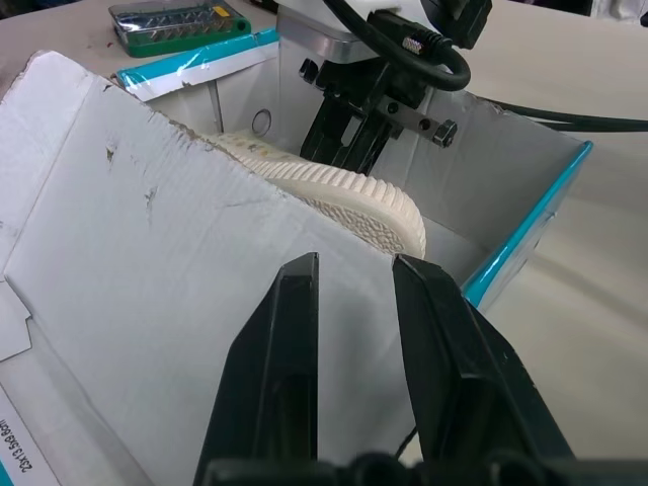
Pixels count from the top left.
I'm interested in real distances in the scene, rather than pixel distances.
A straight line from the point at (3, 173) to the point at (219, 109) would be 131 mm long.
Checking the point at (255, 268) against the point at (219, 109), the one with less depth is the point at (255, 268).
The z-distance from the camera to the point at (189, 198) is 140 mm.
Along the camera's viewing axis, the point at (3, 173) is 176 mm out.
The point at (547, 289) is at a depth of 232 mm.
